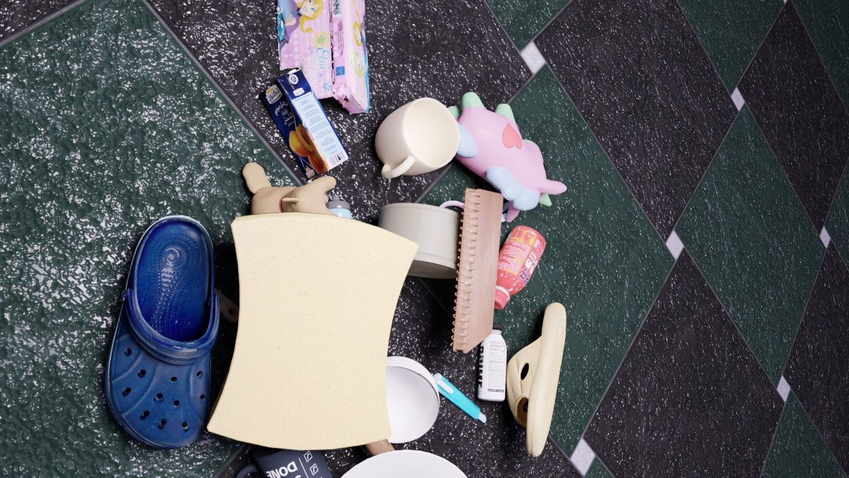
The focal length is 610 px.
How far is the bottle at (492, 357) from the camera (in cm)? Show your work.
Edge pixels: (494, 323), (491, 401)
Physical size across the line of sight ≈ 11.8 cm
Size in the image = √((494 − 491)² + (401 − 323)²) = 78 px
Distance from the camera = focal length × physical size / size in the image = 610 × 11.8 / 78 = 92.3 cm
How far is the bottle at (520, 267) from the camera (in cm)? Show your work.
Edge pixels: (534, 229), (495, 308)
Physical size across the line of sight ≈ 14.0 cm
Size in the image = √((534 − 495)² + (308 − 229)²) = 88 px
Distance from the camera = focal length × physical size / size in the image = 610 × 14.0 / 88 = 97.0 cm
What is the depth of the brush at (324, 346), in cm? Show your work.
Edge pixels: (324, 213), (296, 449)
Physical size across the line of sight ≈ 26.3 cm
Size in the image = √((324 − 296)² + (449 − 213)²) = 238 px
Distance from the camera = focal length × physical size / size in the image = 610 × 26.3 / 238 = 67.4 cm
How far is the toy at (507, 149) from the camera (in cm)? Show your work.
Edge pixels: (465, 93), (542, 203)
Physical size across the line of sight ≈ 20.7 cm
Size in the image = √((542 − 465)² + (203 − 93)²) = 134 px
Distance from the camera = focal length × physical size / size in the image = 610 × 20.7 / 134 = 94.2 cm
